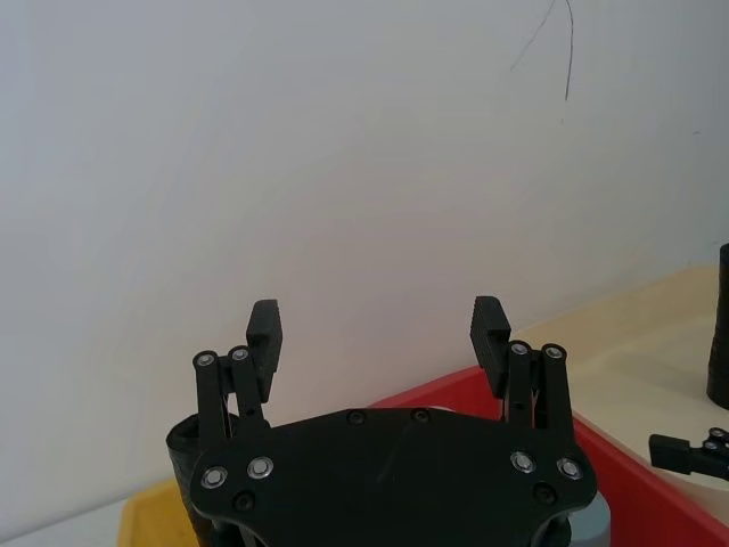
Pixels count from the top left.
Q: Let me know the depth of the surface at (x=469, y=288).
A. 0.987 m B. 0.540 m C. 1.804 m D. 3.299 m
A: B.
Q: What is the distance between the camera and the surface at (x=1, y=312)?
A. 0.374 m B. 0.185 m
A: A.
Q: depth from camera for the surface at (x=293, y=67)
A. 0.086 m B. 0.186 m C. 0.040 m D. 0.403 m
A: D.
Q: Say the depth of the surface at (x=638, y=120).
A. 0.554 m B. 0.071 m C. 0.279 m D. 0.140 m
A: A.
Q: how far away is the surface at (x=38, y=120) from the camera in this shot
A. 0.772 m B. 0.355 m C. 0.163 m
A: B.
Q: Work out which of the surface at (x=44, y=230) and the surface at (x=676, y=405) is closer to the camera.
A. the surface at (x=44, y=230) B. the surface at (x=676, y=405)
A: A.
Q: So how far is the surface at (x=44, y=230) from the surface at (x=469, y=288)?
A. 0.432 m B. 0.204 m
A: A.
